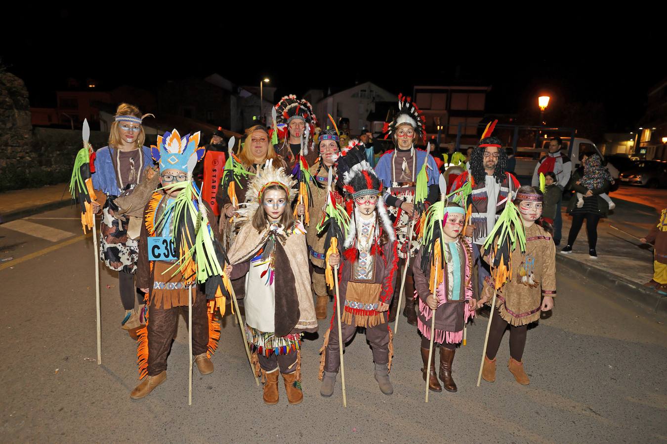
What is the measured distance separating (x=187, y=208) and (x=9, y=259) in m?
5.27

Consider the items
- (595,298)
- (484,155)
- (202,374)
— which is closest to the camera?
(202,374)

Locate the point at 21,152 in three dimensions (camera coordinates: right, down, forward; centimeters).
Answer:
(-999, -222, 1247)

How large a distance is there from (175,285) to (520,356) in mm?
3178

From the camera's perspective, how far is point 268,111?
1734 inches

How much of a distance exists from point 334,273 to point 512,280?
165 cm

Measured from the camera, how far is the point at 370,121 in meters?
43.2

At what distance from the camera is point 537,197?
11.6 ft

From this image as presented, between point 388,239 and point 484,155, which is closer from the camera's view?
point 388,239

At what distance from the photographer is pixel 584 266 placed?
21.8 feet

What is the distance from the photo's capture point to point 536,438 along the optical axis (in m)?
2.89

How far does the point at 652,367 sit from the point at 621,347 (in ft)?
1.31

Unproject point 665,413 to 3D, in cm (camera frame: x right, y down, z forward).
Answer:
(272, 157, 319)

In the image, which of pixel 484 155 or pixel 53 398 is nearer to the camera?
pixel 53 398

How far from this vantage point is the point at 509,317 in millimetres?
3545

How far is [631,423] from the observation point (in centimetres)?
307

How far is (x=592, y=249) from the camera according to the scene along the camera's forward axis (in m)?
7.11

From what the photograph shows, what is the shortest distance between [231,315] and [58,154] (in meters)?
13.1

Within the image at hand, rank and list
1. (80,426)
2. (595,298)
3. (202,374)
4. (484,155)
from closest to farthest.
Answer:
(80,426) → (202,374) → (484,155) → (595,298)

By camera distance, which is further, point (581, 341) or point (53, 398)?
point (581, 341)

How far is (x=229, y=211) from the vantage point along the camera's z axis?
409 centimetres

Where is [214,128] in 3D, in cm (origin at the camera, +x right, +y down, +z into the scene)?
(-1059, -835, 3456)

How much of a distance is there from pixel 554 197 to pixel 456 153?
3143 millimetres
